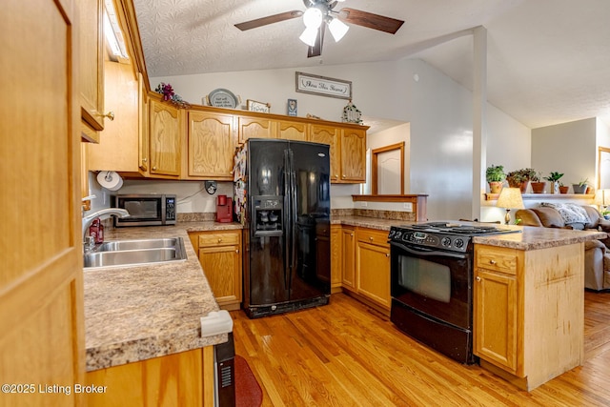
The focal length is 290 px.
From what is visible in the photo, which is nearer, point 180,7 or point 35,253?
point 35,253

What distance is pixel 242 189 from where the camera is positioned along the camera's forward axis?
292 cm

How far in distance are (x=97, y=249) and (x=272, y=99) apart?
247 cm

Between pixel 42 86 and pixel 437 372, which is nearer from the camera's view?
pixel 42 86

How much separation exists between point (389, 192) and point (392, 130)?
1073 mm

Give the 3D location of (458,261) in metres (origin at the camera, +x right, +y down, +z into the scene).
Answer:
(1.05, 0.40, 2.01)

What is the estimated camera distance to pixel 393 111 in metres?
4.38

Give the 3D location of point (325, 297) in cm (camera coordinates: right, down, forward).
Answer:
(22, 101, 315)

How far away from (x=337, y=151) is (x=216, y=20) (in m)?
1.99

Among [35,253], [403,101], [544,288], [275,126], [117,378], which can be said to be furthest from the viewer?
[403,101]

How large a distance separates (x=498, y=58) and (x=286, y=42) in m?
3.39

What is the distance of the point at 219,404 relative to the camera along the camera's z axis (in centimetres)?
75

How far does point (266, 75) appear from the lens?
11.6ft

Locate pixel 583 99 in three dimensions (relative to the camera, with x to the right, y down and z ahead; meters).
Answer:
(4.69, -1.75, 4.95)

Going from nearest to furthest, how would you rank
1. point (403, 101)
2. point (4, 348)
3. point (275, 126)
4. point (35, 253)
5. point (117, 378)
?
point (4, 348)
point (35, 253)
point (117, 378)
point (275, 126)
point (403, 101)

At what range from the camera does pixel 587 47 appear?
3727mm

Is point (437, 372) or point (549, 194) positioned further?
point (549, 194)

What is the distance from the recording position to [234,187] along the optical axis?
132 inches

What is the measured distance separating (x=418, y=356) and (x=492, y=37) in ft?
13.5

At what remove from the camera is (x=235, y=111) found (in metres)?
3.19

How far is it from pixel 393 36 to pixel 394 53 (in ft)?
2.33

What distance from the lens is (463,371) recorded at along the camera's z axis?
1.96 meters

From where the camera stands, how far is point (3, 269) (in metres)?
0.30
